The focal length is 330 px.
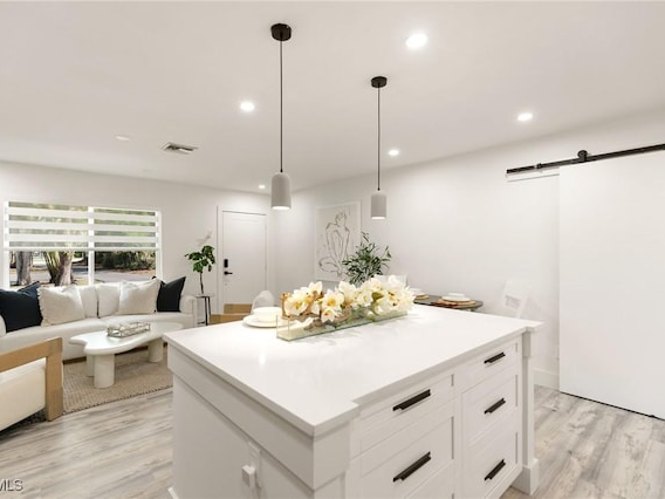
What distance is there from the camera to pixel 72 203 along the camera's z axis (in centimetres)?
441

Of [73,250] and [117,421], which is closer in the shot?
[117,421]

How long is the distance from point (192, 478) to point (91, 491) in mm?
866

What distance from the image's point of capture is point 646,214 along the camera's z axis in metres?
2.82

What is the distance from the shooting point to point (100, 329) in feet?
12.9

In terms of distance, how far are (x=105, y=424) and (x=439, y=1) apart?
3.46m

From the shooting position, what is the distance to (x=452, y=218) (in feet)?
13.5

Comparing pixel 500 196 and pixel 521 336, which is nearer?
pixel 521 336

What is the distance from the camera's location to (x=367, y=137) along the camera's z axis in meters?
3.40

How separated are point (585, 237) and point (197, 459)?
11.3ft

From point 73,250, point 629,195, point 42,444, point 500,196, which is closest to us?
point 42,444

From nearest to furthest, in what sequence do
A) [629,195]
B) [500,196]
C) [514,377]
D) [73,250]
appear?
1. [514,377]
2. [629,195]
3. [500,196]
4. [73,250]

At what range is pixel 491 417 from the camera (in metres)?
1.64

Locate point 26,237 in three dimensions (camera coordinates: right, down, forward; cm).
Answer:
(-400, -16, 415)

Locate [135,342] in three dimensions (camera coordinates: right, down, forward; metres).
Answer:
(-1.95, 0.92, 3.19)

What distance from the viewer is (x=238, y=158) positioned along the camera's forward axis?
13.3 feet

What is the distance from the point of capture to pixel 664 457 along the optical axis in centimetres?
225

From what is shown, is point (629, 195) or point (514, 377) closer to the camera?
point (514, 377)

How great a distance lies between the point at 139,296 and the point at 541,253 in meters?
4.93

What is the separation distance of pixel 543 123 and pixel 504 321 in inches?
82.4

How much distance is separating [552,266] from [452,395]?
2.60 m

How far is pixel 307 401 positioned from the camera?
36.7 inches

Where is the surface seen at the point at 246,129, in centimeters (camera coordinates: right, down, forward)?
(-81, -113, 308)
